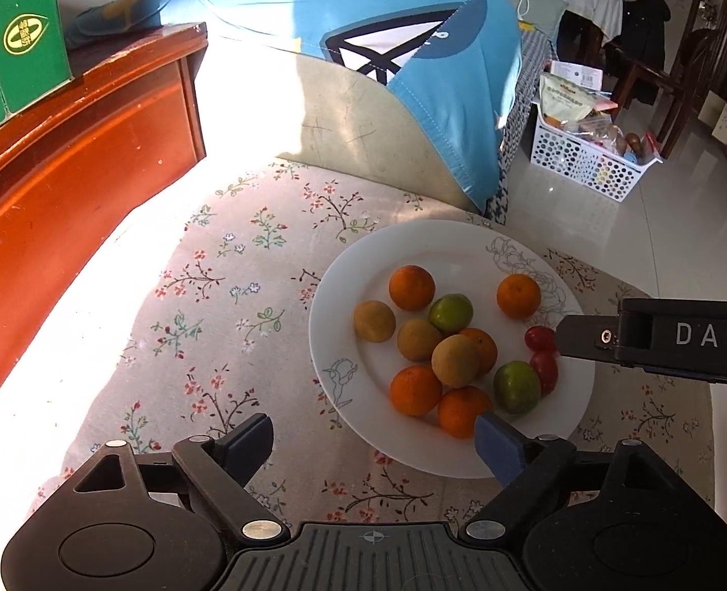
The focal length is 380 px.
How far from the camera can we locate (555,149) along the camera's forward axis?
3.314 feet

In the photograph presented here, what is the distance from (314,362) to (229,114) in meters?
0.303

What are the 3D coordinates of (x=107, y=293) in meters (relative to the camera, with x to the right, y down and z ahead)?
(-0.221, -0.006, 0.277)

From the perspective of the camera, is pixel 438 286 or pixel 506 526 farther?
pixel 438 286

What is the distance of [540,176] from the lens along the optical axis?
3.537 feet

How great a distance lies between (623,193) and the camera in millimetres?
986

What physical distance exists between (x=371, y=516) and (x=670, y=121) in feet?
7.571

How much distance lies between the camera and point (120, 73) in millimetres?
235

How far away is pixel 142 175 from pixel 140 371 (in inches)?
8.35

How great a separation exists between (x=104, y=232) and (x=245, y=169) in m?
0.159

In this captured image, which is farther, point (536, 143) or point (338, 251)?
point (536, 143)

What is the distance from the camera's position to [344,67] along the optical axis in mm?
286

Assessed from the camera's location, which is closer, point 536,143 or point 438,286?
point 438,286

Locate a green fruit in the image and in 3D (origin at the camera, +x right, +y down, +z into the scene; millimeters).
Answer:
(516,386), at (91, 53, 209)

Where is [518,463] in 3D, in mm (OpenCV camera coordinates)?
(45, 48, 96)

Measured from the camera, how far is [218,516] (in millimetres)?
63

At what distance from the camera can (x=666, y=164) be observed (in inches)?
54.29

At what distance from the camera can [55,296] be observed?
269 mm
